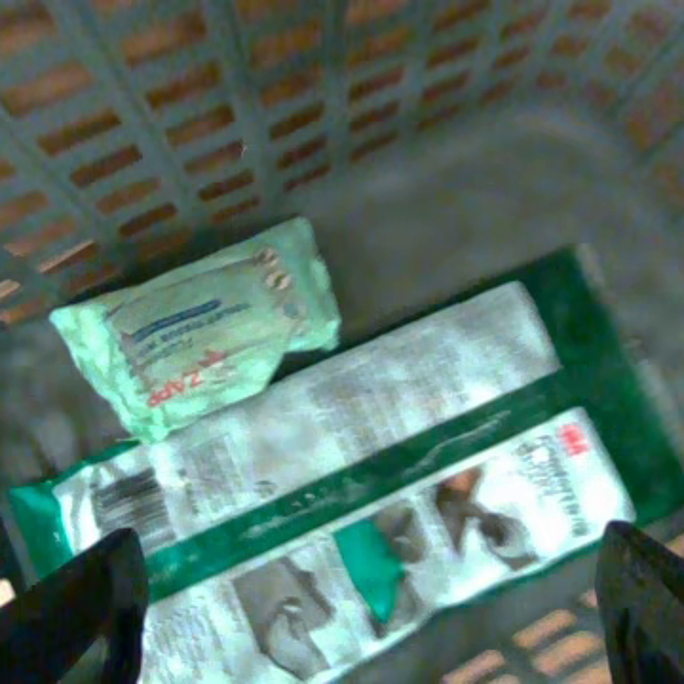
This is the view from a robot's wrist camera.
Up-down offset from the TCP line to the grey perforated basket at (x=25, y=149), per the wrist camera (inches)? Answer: up: 1.7
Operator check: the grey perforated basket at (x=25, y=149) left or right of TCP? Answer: left
